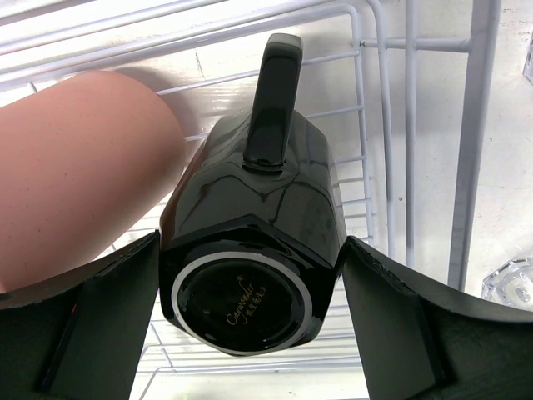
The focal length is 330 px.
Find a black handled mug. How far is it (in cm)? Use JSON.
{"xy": [254, 231], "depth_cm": 9.9}
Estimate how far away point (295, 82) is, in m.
0.119
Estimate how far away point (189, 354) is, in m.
0.340
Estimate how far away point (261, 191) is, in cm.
10.9
